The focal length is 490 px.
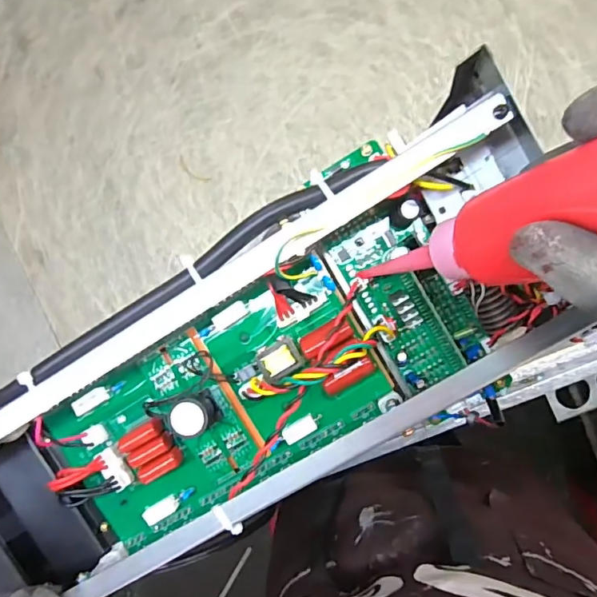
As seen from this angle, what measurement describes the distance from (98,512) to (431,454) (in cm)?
35.2

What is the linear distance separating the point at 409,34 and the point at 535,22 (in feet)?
0.409

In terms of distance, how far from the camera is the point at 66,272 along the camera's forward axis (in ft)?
1.900

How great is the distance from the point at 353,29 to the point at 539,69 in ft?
0.642

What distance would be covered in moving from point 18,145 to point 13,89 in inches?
2.36

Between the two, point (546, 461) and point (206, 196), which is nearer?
point (206, 196)

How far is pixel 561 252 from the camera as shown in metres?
0.174

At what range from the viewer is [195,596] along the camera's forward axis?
4.581 feet

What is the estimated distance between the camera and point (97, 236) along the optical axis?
22.77 inches

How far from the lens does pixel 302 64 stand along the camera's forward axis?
22.11 inches

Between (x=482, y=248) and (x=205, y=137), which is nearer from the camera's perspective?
(x=482, y=248)

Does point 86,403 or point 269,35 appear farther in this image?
point 269,35

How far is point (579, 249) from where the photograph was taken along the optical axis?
17.1 cm

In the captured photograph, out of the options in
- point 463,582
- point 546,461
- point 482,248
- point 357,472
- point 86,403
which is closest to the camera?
point 482,248

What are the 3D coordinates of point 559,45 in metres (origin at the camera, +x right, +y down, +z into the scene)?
(0.266, -0.253, 0.544)

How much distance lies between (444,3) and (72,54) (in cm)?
40.5

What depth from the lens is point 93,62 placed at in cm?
57.5

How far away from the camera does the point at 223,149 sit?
0.568m

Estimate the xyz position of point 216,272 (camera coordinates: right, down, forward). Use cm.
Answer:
(-4.4, -1.3, 26.9)

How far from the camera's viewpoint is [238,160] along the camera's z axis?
22.34 inches

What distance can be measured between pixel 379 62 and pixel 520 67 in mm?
144

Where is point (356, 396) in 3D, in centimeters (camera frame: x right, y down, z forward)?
(3.7, 6.4, 31.1)

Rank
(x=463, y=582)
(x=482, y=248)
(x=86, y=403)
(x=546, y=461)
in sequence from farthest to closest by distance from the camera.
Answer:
(x=546, y=461) > (x=86, y=403) > (x=463, y=582) > (x=482, y=248)
